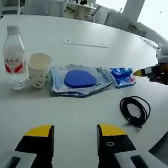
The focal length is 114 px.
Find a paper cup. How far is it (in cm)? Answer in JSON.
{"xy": [39, 69], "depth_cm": 25.4}
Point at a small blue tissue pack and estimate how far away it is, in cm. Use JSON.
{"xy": [121, 76], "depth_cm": 43.3}
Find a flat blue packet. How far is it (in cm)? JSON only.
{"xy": [79, 79], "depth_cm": 36.5}
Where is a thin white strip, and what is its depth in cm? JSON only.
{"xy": [86, 44], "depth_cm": 62.1}
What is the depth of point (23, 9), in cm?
92.8
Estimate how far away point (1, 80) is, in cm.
29.2
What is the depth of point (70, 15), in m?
4.357
